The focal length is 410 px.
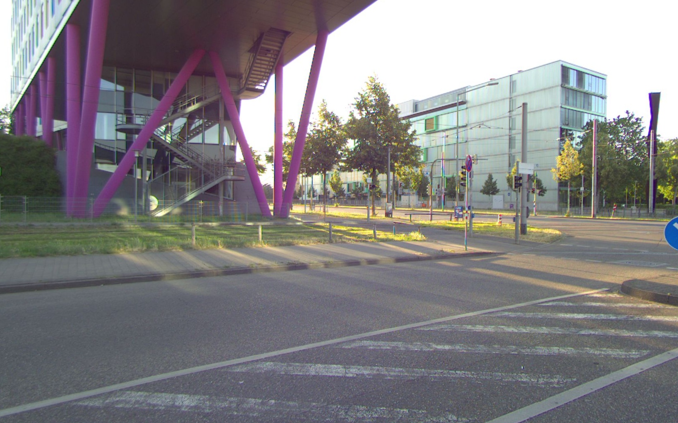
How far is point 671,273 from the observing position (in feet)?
26.7

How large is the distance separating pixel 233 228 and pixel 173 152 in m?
15.9

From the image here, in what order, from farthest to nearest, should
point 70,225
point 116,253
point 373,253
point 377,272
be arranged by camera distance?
point 70,225, point 373,253, point 116,253, point 377,272

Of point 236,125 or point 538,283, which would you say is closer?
point 538,283

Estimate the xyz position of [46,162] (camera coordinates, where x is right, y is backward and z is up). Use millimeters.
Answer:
(-22269, -31659, 3562)

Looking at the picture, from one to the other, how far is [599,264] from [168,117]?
2915cm

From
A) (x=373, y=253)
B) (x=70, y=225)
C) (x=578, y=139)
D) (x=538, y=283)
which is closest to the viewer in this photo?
(x=538, y=283)

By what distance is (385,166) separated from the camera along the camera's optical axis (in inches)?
1482

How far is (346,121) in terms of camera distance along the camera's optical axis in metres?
40.2

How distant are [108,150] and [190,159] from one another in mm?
7459

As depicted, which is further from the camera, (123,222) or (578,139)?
(578,139)

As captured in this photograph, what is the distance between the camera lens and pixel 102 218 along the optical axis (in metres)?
23.2

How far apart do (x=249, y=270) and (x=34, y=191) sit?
27543 millimetres

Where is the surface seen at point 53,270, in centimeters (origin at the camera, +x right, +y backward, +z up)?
(-579, -847, -115)

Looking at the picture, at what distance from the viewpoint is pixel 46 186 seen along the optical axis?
97.0 ft

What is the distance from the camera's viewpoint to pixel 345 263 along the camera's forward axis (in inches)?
416

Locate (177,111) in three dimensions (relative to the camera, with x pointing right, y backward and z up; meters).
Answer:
(-11.73, -29.89, 7.01)

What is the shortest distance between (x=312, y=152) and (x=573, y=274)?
40.4 m

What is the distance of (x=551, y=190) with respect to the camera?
2880 inches

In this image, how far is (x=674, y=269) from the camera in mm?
8673

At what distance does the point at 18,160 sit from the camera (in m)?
30.2

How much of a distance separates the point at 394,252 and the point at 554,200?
7128cm

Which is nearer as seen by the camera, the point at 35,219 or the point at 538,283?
the point at 538,283
